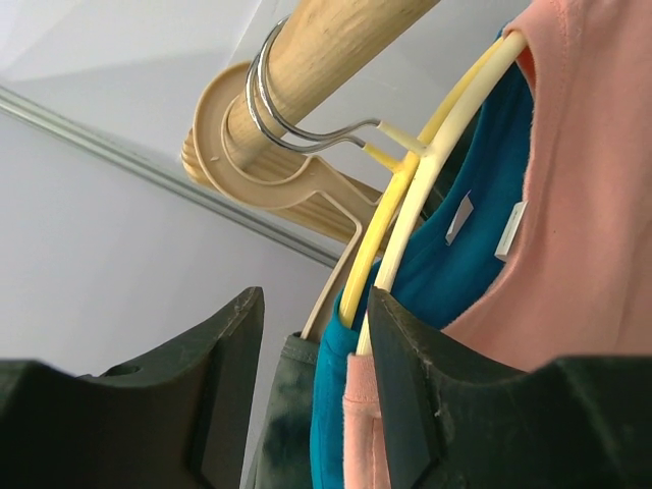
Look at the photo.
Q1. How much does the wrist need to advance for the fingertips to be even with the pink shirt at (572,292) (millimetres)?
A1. 27

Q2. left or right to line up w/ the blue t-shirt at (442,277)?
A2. right

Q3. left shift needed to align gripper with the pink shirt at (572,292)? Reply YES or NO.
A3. NO

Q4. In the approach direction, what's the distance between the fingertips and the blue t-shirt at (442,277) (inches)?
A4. 1.6

